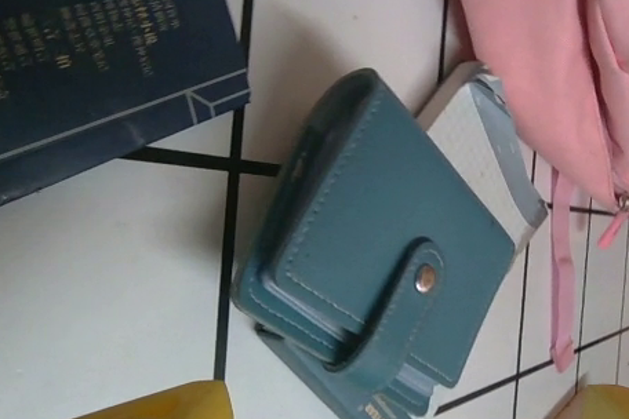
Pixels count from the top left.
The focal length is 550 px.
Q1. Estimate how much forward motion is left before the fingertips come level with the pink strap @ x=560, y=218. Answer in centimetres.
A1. 23.9

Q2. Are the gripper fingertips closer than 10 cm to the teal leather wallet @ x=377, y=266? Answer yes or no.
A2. Yes

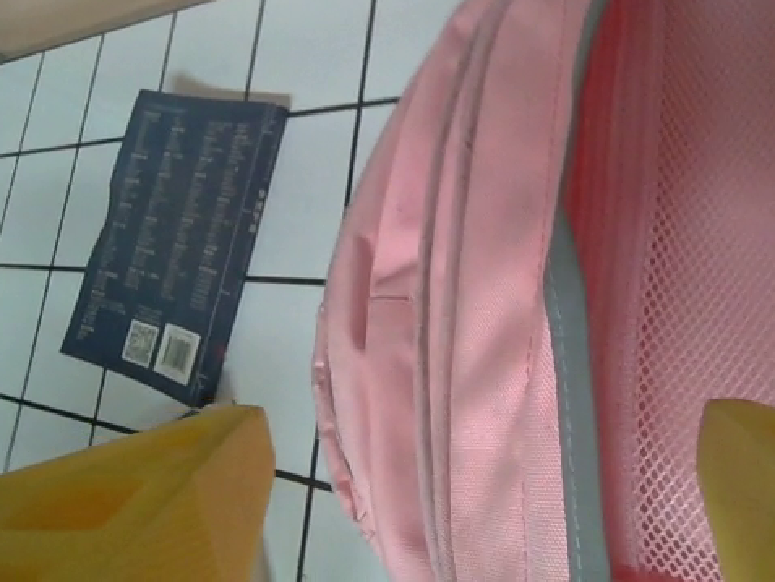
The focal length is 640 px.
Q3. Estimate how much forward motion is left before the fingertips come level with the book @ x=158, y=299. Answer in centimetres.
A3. 26.0

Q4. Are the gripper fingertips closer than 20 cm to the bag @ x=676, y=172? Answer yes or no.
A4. Yes

